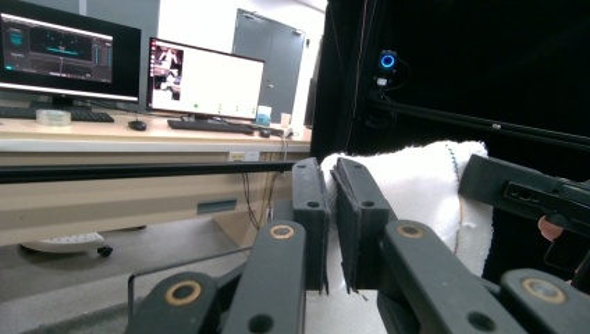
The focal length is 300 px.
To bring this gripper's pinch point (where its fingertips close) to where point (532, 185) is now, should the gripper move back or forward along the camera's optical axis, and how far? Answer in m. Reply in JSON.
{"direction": "forward", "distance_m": 0.041}

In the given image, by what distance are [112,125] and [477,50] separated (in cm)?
148.7

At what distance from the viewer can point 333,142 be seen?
4.854ft

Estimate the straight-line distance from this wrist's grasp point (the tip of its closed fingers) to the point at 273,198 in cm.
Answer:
163.9

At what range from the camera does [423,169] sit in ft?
0.545

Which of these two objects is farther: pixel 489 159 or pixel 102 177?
pixel 102 177

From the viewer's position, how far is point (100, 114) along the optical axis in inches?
53.53

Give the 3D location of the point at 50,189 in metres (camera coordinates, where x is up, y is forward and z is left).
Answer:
(-0.084, 1.106, 0.905)

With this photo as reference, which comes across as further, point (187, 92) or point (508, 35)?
point (187, 92)

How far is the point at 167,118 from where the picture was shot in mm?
1619

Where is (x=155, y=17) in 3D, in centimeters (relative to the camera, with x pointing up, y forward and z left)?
(83.0, 166.1, 77.8)

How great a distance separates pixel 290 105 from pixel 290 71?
567 mm

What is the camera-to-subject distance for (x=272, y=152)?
5.313 feet

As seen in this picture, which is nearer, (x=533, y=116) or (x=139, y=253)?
(x=533, y=116)

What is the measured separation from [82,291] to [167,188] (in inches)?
23.16

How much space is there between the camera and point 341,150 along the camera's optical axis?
1467 millimetres

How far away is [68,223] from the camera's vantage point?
1172 mm

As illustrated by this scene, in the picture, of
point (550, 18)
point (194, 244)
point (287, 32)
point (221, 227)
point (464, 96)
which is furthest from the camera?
point (287, 32)

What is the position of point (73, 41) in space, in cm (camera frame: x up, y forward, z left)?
(55.0, 130.4, 96.9)

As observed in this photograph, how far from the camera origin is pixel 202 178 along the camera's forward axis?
4.791ft

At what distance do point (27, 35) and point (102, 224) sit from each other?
0.824m

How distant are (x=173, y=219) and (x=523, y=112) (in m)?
1.479

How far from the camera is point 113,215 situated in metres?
1.264

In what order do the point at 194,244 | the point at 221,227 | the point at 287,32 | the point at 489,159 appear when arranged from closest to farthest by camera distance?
the point at 489,159 → the point at 194,244 → the point at 221,227 → the point at 287,32

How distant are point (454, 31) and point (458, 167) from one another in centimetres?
124.5

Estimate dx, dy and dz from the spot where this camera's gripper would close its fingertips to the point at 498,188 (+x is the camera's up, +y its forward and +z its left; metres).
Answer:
(-0.004, 0.046, -0.099)

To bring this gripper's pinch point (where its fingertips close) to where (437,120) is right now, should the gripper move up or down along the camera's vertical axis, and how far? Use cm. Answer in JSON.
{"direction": "up", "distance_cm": 19.3}
